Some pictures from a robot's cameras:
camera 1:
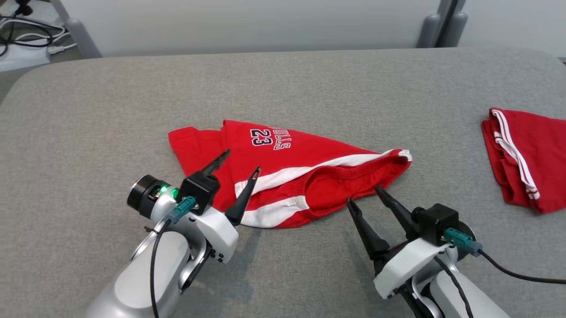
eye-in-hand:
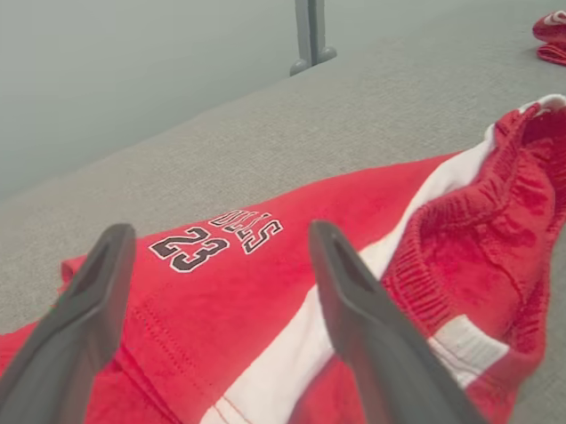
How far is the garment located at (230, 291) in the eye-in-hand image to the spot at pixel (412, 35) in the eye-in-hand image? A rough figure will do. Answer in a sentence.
That's roughly 44 cm.

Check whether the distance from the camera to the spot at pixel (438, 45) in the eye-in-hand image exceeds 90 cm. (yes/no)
No

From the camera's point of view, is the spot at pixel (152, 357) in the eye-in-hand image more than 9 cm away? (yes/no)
Yes

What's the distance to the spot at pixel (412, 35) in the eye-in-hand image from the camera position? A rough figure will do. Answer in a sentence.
It's about 52 cm away.

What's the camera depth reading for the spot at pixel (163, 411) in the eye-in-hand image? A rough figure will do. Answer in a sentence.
That's 17 cm.

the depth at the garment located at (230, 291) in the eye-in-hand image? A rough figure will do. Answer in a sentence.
It's about 20 cm away.

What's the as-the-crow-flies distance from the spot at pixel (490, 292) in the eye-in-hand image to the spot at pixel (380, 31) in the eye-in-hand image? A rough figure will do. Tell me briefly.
Somewhere around 82 cm.

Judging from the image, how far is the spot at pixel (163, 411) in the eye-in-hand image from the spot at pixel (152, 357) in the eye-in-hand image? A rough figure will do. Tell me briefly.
About 2 cm.

